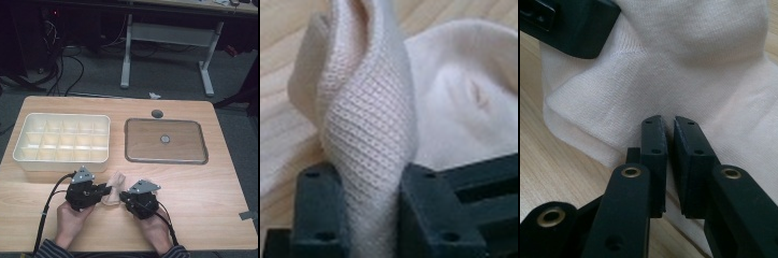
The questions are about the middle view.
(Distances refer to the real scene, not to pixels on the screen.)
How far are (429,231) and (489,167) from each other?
77 mm

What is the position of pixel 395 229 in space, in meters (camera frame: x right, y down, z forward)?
(0.001, 0.020, 0.099)

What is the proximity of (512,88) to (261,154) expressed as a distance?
98 millimetres

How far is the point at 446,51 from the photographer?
19.4cm

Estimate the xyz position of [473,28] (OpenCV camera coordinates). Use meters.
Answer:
(0.030, -0.037, 0.196)

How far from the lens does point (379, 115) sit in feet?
0.334

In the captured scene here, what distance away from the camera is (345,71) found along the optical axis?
4.32 inches

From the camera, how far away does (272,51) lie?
7.87 inches

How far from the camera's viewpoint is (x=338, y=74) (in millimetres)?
109

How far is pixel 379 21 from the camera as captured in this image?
0.369 ft

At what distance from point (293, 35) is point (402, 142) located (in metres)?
0.124

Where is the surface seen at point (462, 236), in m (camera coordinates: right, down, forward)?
(0.011, 0.016, 0.077)

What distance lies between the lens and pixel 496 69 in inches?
7.74

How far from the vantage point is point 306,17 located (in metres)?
0.222

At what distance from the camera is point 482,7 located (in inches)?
11.25
